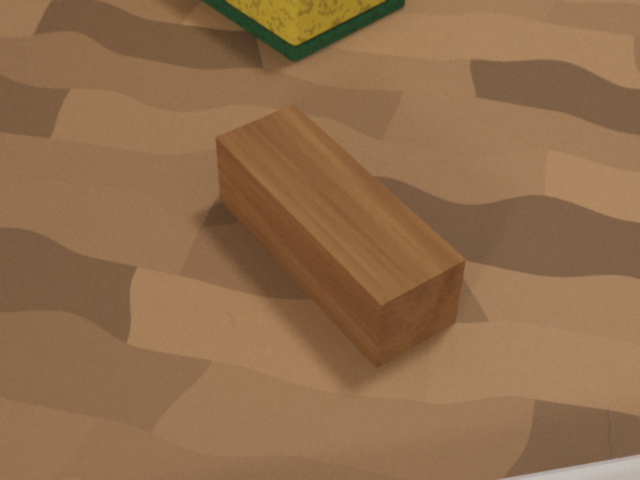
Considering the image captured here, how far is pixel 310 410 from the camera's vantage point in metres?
0.26

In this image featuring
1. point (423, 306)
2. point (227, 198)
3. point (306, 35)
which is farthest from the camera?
point (306, 35)

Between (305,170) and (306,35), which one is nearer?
(305,170)

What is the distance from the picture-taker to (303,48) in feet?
1.18

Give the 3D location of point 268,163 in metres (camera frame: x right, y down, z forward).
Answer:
(-0.014, -0.021, 0.285)

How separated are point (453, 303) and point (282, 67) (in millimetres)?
127

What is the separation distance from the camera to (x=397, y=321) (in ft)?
0.85

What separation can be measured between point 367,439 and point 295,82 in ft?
0.48

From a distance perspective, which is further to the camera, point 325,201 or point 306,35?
point 306,35

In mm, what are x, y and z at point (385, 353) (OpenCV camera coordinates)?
(17, 29, 265)

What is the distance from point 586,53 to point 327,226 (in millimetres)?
151

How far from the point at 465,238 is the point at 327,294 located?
2.03 inches

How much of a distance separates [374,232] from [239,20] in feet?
0.46

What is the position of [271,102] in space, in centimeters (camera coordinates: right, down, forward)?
(-1.6, -4.6, 34.5)

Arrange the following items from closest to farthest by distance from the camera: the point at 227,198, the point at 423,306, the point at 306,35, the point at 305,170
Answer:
the point at 423,306 < the point at 305,170 < the point at 227,198 < the point at 306,35

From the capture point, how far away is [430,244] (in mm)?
264

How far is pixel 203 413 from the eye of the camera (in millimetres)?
256

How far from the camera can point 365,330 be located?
262mm

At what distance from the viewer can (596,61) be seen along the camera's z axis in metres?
0.36

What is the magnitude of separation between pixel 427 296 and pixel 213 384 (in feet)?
0.19

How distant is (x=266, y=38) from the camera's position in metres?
0.36

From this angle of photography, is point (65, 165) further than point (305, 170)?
Yes

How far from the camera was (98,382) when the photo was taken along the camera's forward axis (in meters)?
0.26
